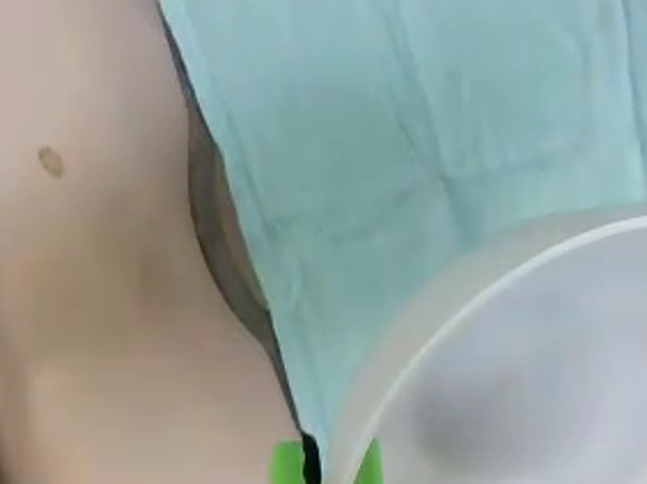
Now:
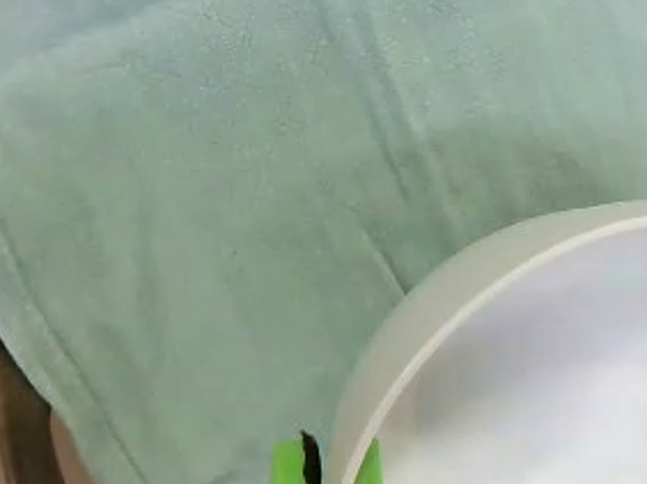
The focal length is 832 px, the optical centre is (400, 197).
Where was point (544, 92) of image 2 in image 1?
[469, 29]
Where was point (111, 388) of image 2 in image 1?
[244, 149]
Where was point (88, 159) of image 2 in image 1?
[251, 36]
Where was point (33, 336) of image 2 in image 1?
[213, 112]
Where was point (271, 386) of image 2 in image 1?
[323, 162]
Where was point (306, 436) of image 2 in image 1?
on the gripper
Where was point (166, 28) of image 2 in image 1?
out of view
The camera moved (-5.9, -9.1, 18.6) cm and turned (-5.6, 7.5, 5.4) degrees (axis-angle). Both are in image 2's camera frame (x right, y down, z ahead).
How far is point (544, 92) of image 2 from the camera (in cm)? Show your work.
In image 1: (469, 29)
Lens distortion: small
Without the rotation = (469, 29) rotated by (5.6, -7.5, -5.4) degrees = (340, -58)
Parallax in x = 340 − 544 = -204 px
Pixels from centre = 340 − 400 = -60 px
Depth = (focal length × move right − pixels from centre × move ahead) ÷ parallax = (832 × (-5.9) − (-60) × 18.6) ÷ (-204) = (-4908.8 − (-1116)) ÷ (-204) = -3792.8 ÷ (-204) = 18.6 cm
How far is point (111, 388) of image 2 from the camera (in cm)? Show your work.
In image 1: (244, 149)
Lens distortion: too large to triangulate
Estimated depth ≈ 17.4 cm
